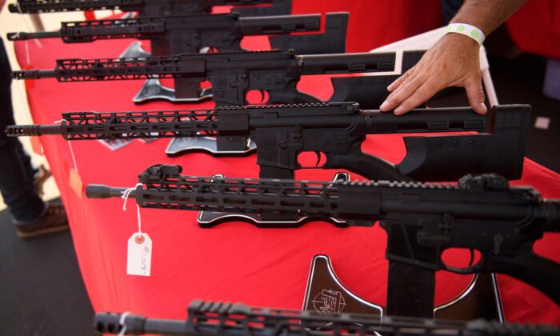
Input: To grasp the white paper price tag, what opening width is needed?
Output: 3.7 cm
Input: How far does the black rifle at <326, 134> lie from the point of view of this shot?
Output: 93.1 cm
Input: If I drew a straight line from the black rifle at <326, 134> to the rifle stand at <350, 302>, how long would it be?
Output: 27.1 cm
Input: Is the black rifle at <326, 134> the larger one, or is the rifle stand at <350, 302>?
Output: the black rifle
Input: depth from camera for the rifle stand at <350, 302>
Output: 84.0 cm
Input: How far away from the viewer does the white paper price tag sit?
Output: 87.8 cm
